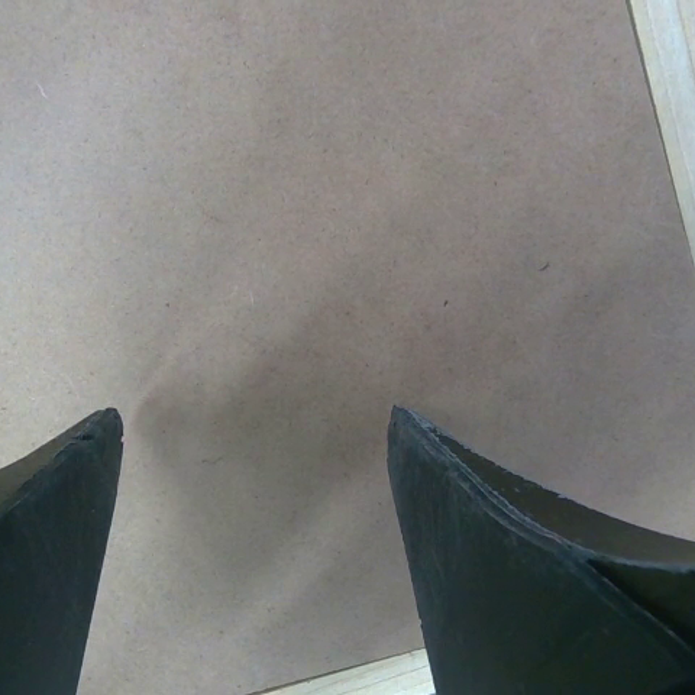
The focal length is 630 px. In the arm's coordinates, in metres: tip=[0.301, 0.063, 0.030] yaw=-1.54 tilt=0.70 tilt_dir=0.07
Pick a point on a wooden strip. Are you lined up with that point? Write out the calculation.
Wooden strip: at (676, 35)
Going straight down, the gripper lands at: (254, 405)
Gap right in the image ≈ 0.097 m
Gap up in the image ≈ 0.088 m
Image right, in the arm's axes = (cos(yaw), sin(yaw)) = (cos(-1.54), sin(-1.54)) = (0.031, -1.000)
Image up, in the arm's axes = (-sin(yaw), cos(yaw)) = (1.000, 0.031)
Move = gap right · image right + gap up · image up = 0.097 · (0.031, -1.000) + 0.088 · (1.000, 0.031) = (0.091, -0.094) m
Target = tip + move = (0.301, 0.063) + (0.091, -0.094) = (0.392, -0.031) m
Distance to move = √(0.091² + (-0.094)²) = 0.131 m
Lined up (within 0.02 m)? 0.131 ≥ 0.02, so no
